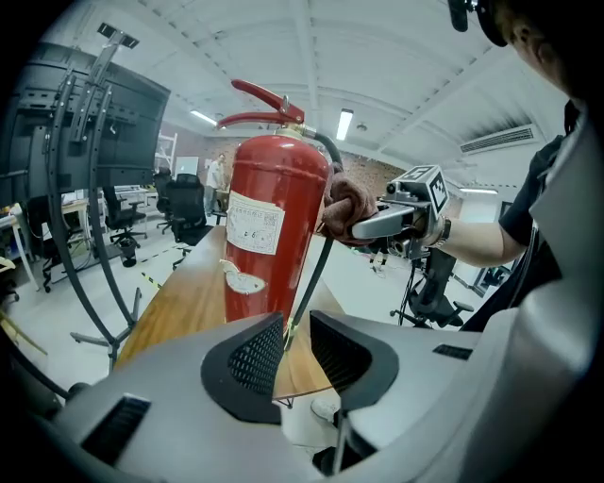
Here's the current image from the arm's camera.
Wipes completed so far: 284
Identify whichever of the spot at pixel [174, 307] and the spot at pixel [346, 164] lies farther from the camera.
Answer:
the spot at pixel [346, 164]
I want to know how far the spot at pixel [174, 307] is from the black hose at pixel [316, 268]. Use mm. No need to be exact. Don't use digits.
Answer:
three hundred ninety-five millimetres
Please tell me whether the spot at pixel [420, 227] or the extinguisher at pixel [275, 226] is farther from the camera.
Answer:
the spot at pixel [420, 227]
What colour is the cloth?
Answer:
Reddish brown
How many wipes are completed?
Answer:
284 wipes
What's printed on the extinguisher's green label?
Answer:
The label on the extinguisher is white, not green, and its print is too small to read.
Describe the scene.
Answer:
A fire extinguisher stands on a wooden table in a bright, open workspace, with a gripper's jaws in front of it. A person at the right holds another gripper device, which has a cloth against the extinguisher. Office chairs, desks and a large screen on a stand are in the background.
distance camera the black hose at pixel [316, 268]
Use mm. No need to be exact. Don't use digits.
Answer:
two hundred fifty-three millimetres
